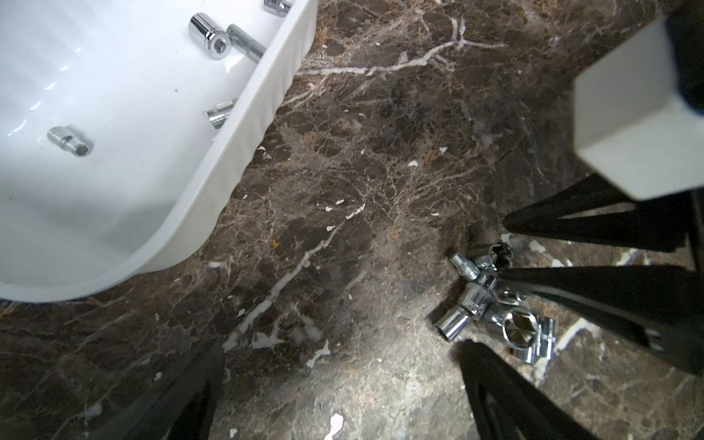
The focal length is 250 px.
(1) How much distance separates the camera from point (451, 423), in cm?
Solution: 15.9 centimetres
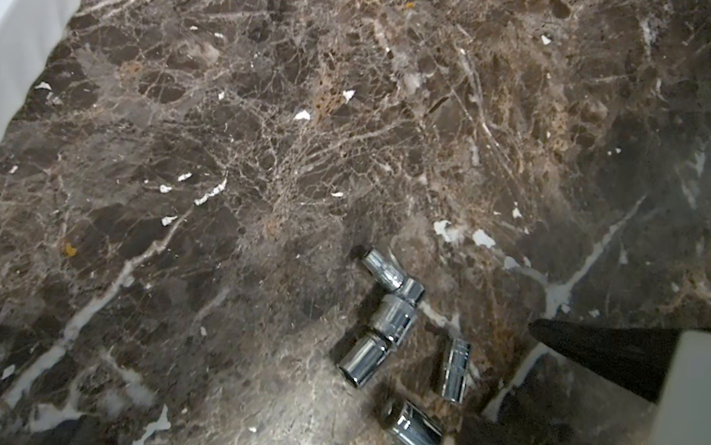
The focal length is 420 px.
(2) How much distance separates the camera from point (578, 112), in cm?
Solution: 28.5 centimetres
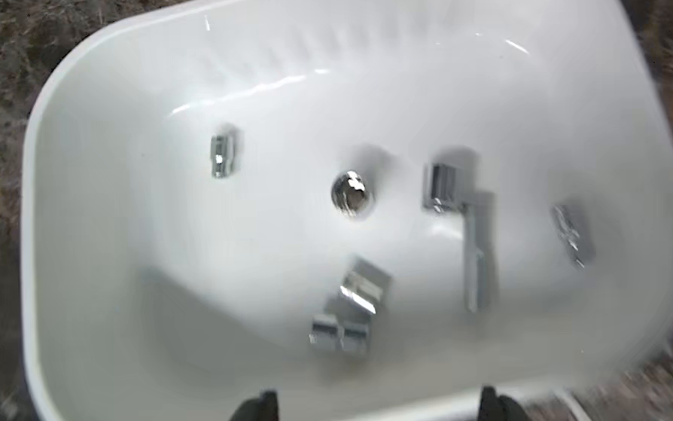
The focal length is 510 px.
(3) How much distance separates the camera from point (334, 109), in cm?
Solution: 25.5 centimetres
